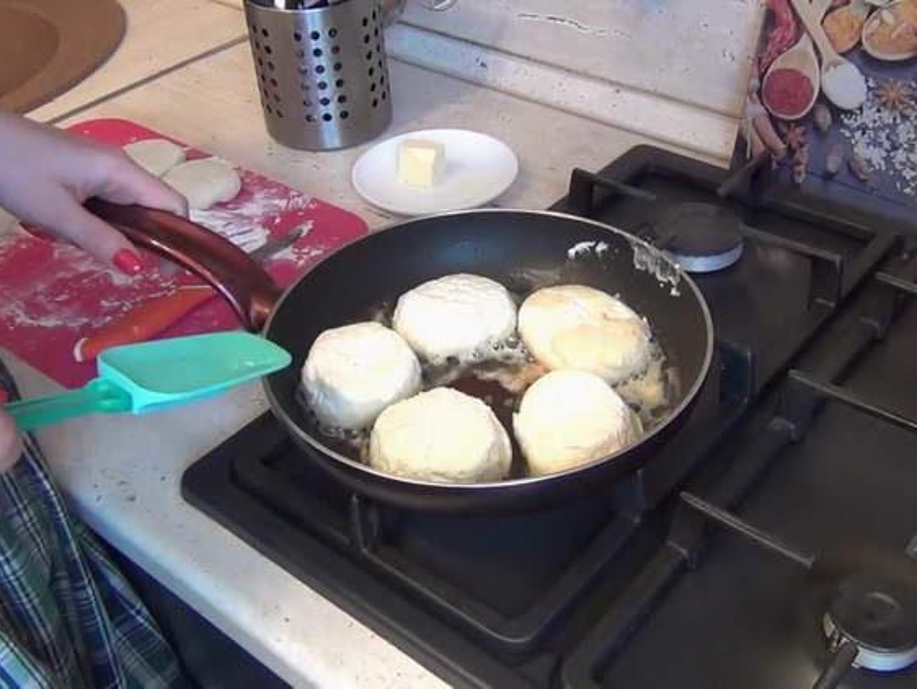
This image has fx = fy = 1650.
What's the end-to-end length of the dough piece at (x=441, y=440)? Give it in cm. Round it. 8 centimeters
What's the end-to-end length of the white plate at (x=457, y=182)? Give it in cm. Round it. 12 centimeters
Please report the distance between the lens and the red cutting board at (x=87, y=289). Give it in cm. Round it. 109 centimeters
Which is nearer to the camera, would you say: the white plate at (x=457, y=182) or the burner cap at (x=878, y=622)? the burner cap
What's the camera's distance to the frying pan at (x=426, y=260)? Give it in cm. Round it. 107 centimeters
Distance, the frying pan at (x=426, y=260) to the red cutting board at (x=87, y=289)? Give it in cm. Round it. 23 centimeters
